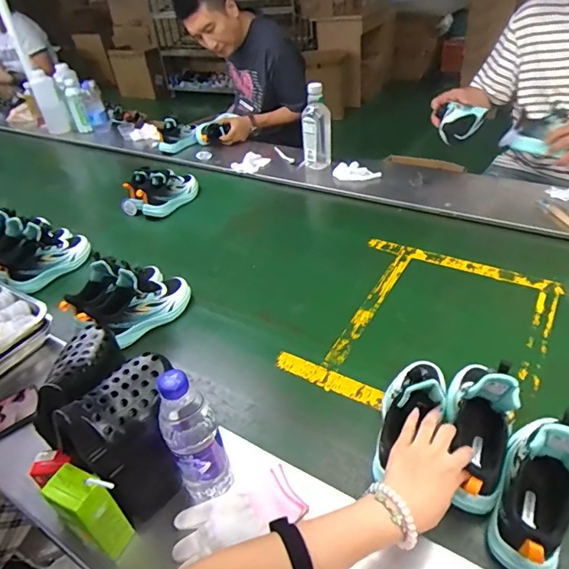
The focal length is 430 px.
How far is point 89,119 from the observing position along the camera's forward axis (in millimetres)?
1690

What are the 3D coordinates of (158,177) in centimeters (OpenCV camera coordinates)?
(-35.6, -30.3, 121.5)

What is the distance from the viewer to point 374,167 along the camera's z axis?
1.264 m

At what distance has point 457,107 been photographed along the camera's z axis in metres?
1.104

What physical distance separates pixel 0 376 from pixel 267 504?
1.714ft

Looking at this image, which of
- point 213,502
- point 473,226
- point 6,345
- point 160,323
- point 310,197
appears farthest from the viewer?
point 310,197

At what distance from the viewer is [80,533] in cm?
50.3

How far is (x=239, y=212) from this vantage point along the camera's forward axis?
1203 millimetres

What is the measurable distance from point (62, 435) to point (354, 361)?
1.546ft

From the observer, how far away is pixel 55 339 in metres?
0.826

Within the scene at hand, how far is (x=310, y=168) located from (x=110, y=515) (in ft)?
3.597

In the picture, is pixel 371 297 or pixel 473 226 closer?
pixel 371 297

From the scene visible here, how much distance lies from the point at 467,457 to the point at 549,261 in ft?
2.248

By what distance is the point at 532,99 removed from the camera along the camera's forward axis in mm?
1290

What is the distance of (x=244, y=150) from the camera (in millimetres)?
1507

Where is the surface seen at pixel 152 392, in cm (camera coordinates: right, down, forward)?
(-16.4, 13.4, 53.8)

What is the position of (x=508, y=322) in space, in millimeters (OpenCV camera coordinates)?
(415, 70, 806)

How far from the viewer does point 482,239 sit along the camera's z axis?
3.495ft

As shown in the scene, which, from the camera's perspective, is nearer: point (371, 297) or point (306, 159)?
point (371, 297)

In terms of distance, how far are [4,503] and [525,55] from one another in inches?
64.97

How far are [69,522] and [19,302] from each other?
473 mm

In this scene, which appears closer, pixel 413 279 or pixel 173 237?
pixel 413 279

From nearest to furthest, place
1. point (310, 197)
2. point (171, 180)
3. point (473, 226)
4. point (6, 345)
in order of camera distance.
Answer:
1. point (6, 345)
2. point (473, 226)
3. point (171, 180)
4. point (310, 197)
